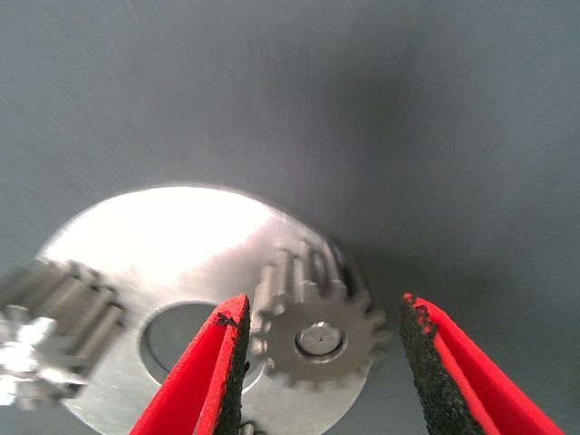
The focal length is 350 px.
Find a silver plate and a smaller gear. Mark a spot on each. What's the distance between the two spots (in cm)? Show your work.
Silver plate: at (173, 235), depth ≈ 12.5 cm
Smaller gear: at (318, 337), depth ≈ 10.8 cm
Gap in the image plane ≈ 5.9 cm
Depth gap = 12.5 - 10.8 = 1.7 cm
Total distance = √(gap in the image plane² + depth gap²) = √(5.9² + 1.7²) = 6.1 cm
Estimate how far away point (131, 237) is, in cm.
12.4
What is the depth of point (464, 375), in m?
0.069
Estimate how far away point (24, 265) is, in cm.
13.4
